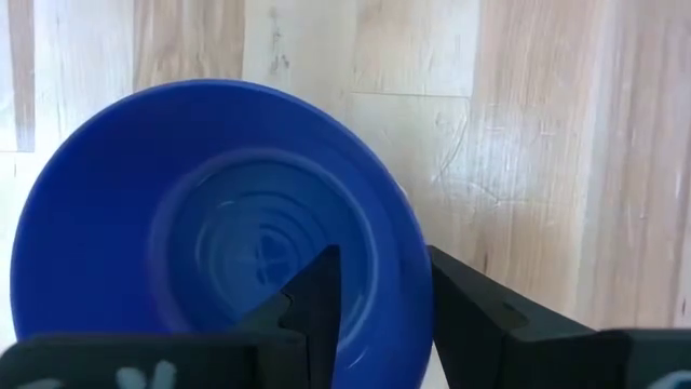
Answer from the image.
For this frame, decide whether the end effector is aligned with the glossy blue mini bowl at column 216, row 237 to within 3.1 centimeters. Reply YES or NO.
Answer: NO
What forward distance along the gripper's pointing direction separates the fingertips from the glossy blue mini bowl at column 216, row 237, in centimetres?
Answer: 2.9 centimeters ahead.
